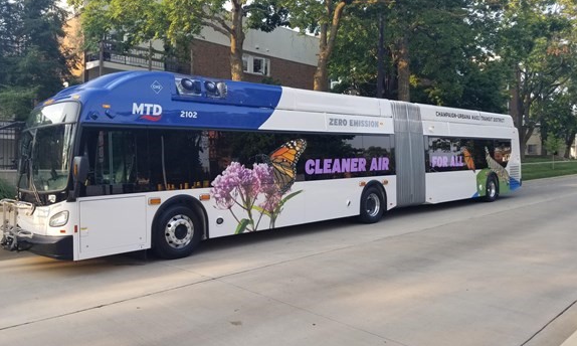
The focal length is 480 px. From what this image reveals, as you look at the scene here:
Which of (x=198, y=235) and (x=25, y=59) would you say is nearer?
(x=198, y=235)

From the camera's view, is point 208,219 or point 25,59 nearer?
point 208,219

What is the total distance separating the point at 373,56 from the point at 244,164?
18652 mm

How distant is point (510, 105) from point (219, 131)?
64.7 meters

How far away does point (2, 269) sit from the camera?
7.77m

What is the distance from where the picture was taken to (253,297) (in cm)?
605

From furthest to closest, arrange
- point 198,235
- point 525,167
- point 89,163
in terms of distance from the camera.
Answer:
1. point 525,167
2. point 198,235
3. point 89,163

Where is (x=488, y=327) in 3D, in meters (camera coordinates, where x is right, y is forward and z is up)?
(2.11, 5.06, -1.64)

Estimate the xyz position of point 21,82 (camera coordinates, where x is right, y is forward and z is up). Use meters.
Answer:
(-9.85, 17.55, 3.32)

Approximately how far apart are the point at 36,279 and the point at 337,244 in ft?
17.6

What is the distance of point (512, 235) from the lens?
10.5 m

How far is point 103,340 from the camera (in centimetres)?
461

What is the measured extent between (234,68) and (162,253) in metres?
10.2

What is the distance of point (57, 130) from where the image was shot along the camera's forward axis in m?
7.46

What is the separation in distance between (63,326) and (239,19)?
1366 cm

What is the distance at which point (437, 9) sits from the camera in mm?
19099

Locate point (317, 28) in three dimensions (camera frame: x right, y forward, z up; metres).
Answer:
(1.28, 21.30, 6.44)

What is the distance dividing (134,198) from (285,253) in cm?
288

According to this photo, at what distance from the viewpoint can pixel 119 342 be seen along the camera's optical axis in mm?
4564

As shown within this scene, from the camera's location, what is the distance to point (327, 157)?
36.5ft

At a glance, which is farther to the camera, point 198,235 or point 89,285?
point 198,235

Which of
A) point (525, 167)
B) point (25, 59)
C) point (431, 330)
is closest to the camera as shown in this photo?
point (431, 330)

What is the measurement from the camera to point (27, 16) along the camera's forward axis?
1876 cm
